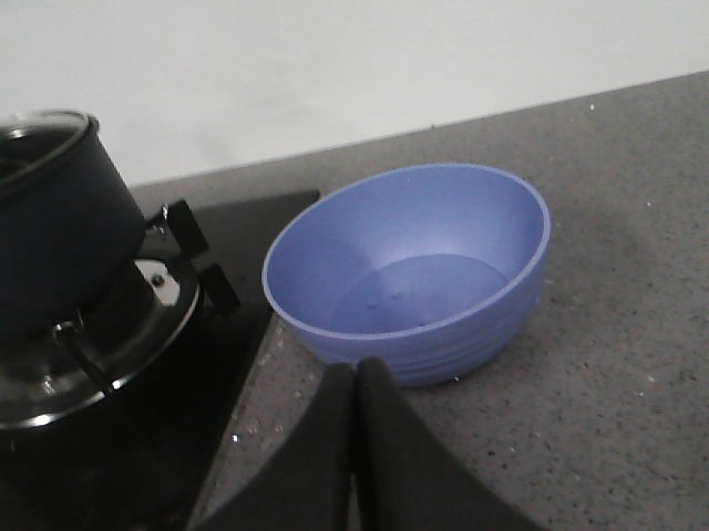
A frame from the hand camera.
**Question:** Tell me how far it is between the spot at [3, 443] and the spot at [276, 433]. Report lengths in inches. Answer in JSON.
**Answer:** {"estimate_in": 7.1}

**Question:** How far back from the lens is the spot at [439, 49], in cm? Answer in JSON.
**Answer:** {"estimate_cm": 52.1}

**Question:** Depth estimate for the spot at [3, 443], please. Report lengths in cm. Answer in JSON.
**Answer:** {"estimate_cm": 33.6}

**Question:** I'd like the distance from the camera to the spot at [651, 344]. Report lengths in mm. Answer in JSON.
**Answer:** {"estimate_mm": 272}

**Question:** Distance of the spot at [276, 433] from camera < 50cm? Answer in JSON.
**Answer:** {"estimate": true}

